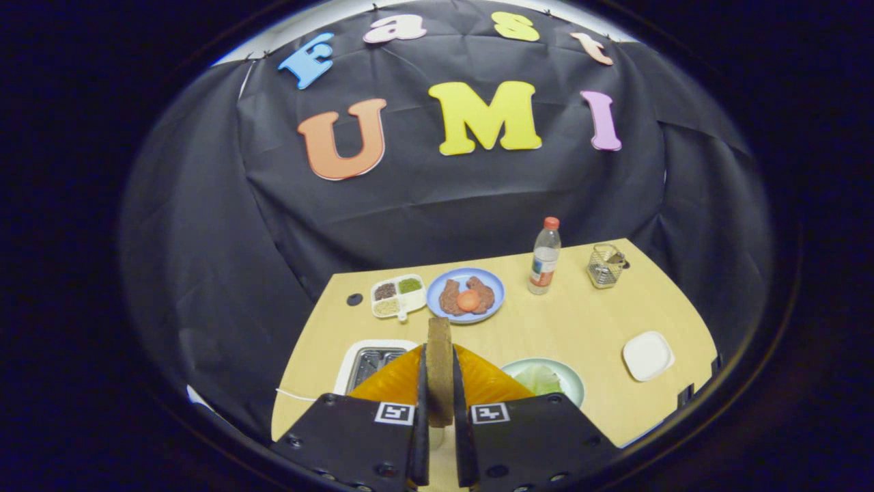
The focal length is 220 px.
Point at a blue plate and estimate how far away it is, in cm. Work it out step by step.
Location: (459, 274)
Endpoints: (427, 295), (504, 295)
Span in pixels = 504 - 427 = 77 px
Actual span ≈ 20.6 cm
Distance from the camera = focal length · actual span / span in pixels = 220 · 20.6 / 77 = 58.9 cm
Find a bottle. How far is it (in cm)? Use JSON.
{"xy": [547, 244], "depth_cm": 46.2}
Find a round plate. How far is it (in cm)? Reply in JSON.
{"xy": [569, 378], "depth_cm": 29.5}
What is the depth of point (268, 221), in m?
0.639
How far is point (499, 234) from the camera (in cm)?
81.3
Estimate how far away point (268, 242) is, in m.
0.639
